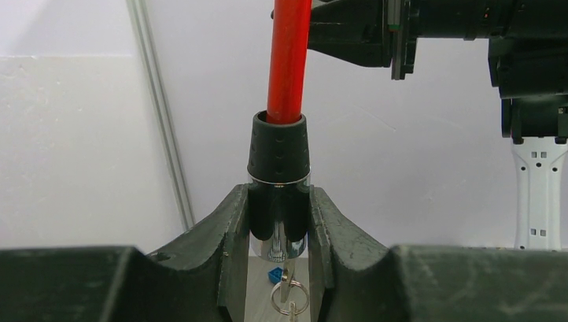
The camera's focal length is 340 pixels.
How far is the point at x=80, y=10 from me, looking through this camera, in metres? Its depth is about 0.697 m.
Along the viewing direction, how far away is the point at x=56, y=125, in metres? Depth: 0.638 m.
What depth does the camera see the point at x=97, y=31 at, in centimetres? It's about 73.3 cm away.
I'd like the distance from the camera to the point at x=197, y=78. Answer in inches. Roughly 34.0 in from the viewpoint.
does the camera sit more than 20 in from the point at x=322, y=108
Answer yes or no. yes
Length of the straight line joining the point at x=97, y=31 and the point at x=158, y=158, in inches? That's roughly 13.2 in.
